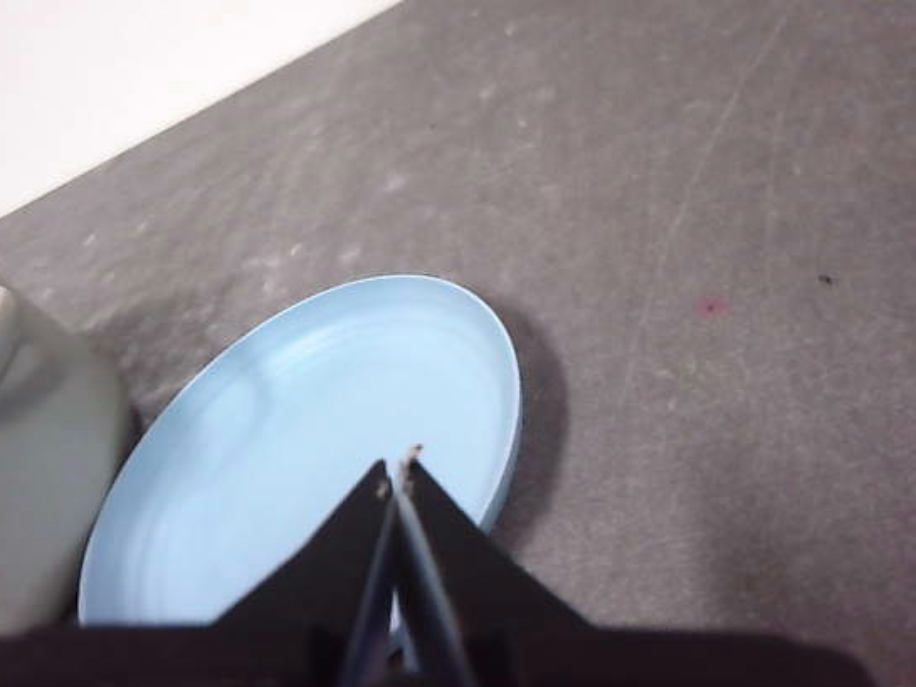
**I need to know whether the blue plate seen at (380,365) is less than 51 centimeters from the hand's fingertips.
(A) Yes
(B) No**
A

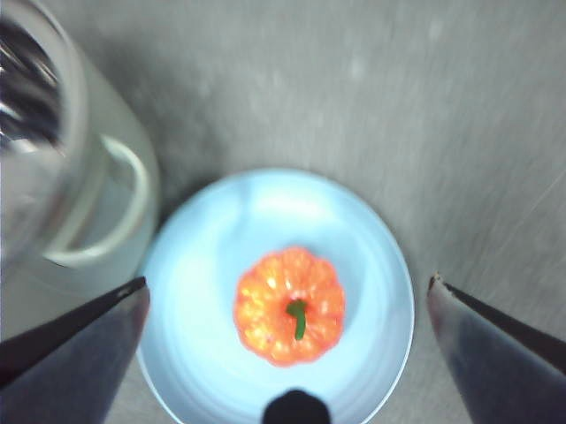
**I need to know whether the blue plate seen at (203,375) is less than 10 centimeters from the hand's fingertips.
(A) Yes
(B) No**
B

